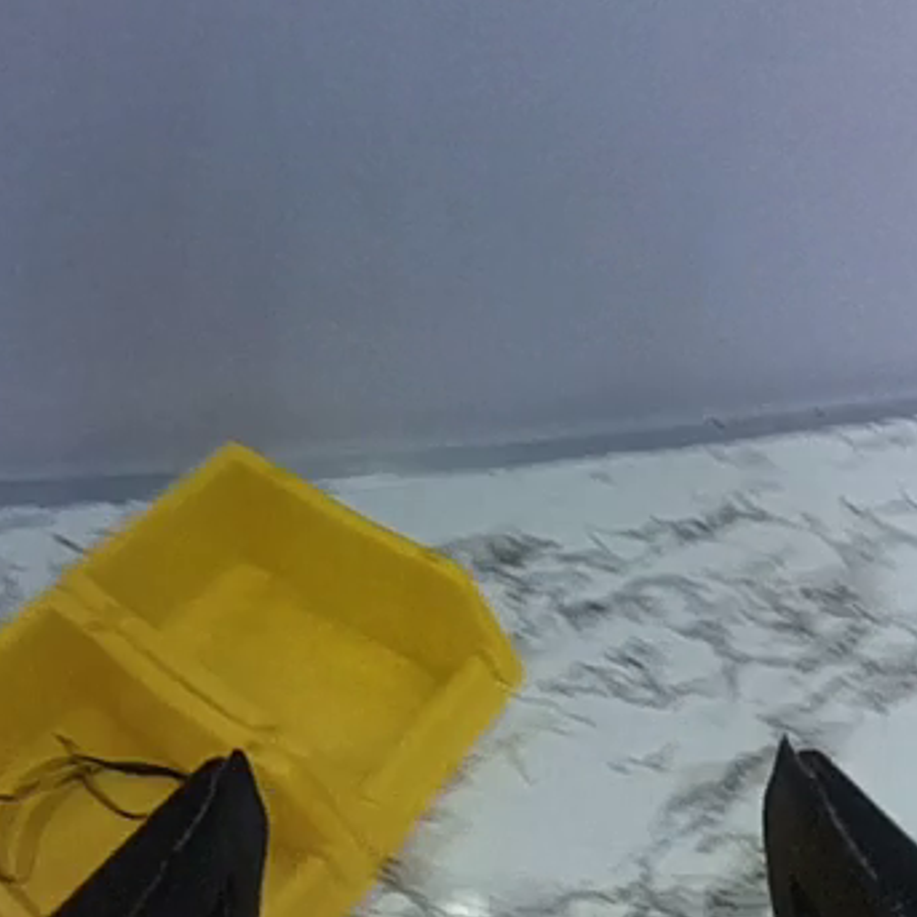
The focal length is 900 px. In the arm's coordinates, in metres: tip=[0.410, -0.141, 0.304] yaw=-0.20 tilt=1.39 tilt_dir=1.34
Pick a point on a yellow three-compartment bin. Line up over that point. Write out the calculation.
Yellow three-compartment bin: at (255, 618)
Going straight down, the gripper lands: below the picture
Offset right in the picture: about -0.094 m
Offset up in the picture: about 0.231 m
Picture right, in the arm's axes = (cos(yaw), sin(yaw)) = (cos(-0.20), sin(-0.20)) = (0.980, -0.199)
Picture up, in the arm's axes = (-sin(yaw), cos(yaw)) = (0.199, 0.980)
Move = offset right * picture right + offset up * picture up = -0.094 * (0.980, -0.199) + 0.231 * (0.199, 0.980) = (-0.046, 0.245) m
Goal = tip + move = (0.410, -0.141) + (-0.046, 0.245) = (0.364, 0.104) m
Length of the move = sqrt((-0.046)^2 + 0.245^2) = 0.249 m
Lined up already (within 0.02 m)? 0.249 >= 0.02, so no
